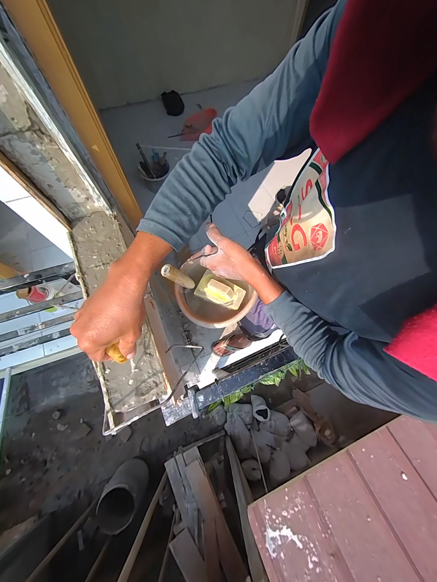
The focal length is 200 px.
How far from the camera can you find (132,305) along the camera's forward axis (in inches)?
10.19

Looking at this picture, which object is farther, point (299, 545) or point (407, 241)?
point (299, 545)

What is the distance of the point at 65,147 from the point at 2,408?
175.0 cm

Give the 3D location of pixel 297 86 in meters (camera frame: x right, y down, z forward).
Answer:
(0.084, -0.217, 0.214)

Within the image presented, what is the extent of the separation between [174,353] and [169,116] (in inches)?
91.73

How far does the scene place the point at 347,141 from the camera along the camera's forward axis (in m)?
0.169

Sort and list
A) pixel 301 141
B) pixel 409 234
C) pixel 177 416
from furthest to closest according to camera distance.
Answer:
1. pixel 177 416
2. pixel 301 141
3. pixel 409 234

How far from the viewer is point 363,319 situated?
0.207 metres

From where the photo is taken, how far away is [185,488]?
75.68 inches

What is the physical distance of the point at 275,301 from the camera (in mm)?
352

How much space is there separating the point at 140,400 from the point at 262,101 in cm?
47.7

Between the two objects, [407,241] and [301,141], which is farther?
[301,141]

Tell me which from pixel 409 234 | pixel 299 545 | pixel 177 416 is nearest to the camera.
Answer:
pixel 409 234

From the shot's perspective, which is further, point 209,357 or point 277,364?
point 209,357

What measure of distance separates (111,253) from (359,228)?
0.458 metres

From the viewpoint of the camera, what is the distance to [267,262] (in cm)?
42.4

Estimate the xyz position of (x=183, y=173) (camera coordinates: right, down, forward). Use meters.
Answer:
(-0.048, -0.162, 0.276)

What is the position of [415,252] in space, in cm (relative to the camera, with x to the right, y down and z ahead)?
(14.9, -2.9, 15.2)

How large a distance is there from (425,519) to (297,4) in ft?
11.484

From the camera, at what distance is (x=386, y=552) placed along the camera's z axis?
864 millimetres

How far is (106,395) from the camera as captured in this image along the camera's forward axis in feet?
1.154

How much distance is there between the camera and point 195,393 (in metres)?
0.490

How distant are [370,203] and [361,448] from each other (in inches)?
56.93
